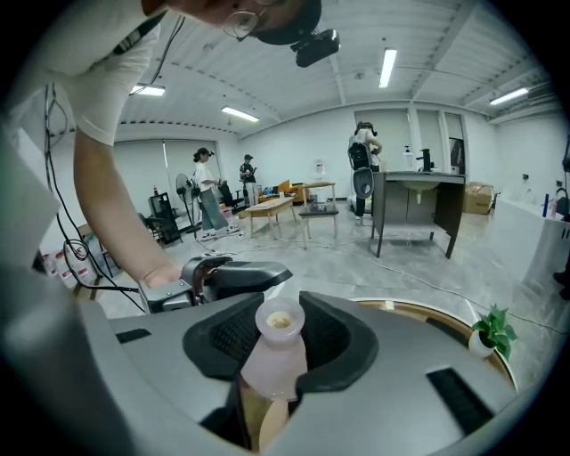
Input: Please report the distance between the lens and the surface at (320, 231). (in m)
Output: 1.93 m
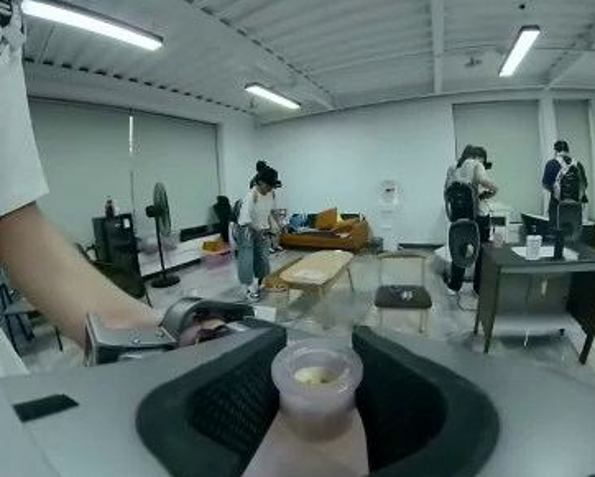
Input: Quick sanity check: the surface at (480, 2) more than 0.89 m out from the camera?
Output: Yes
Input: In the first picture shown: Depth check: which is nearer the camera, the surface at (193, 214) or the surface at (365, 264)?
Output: The surface at (365, 264)
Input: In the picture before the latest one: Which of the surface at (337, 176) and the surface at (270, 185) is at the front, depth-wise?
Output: The surface at (337, 176)
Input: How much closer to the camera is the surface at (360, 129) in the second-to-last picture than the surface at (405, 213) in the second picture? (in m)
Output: 2.68 m
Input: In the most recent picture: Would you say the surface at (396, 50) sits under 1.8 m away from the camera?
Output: No
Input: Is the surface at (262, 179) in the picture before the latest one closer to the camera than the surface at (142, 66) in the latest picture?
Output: No
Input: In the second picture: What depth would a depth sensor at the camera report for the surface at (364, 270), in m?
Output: 3.51 m
